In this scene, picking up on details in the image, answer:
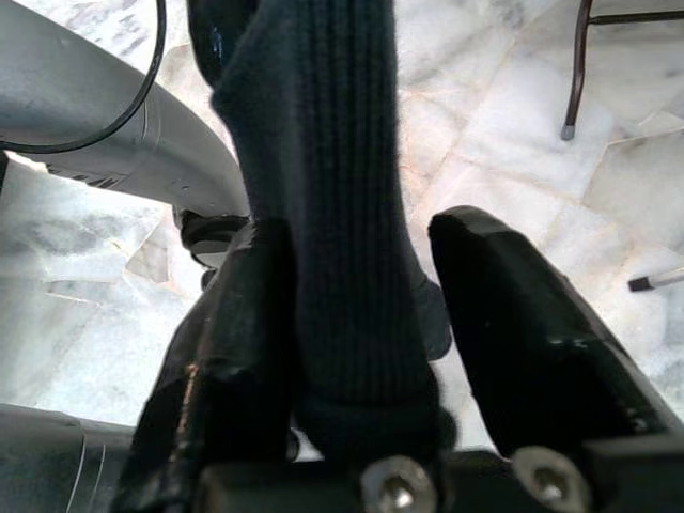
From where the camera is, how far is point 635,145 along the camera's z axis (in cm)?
93.0

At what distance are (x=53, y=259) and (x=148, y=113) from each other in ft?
2.61

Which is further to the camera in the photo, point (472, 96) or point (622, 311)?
point (472, 96)

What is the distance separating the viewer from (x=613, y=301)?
2.672 ft

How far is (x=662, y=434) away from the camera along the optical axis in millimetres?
64

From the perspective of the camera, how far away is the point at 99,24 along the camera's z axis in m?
1.17

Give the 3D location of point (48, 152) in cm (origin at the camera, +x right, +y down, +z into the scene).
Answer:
(-18.7, -6.2, 27.2)

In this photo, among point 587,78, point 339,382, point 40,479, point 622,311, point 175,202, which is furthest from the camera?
point 587,78

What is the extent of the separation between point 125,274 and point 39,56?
730mm

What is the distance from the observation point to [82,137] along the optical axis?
10.96 inches

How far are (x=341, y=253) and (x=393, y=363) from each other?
0.73 inches

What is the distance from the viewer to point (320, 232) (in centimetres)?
6.2

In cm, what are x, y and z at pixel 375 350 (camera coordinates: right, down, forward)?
(0.5, 1.5, 6.4)

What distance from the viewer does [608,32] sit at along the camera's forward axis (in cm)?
103.7

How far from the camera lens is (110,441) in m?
0.27

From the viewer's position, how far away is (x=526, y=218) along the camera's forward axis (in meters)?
0.89

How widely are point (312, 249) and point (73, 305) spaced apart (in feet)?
3.29

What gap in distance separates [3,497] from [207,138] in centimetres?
27.3

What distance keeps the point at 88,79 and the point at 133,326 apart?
70.2 centimetres

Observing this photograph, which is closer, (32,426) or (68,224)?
(32,426)

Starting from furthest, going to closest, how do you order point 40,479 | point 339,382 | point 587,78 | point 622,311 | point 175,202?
point 587,78 → point 622,311 → point 175,202 → point 40,479 → point 339,382

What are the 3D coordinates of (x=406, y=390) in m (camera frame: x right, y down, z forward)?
(0.010, 0.021, 0.065)

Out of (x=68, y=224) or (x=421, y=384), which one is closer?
(x=421, y=384)
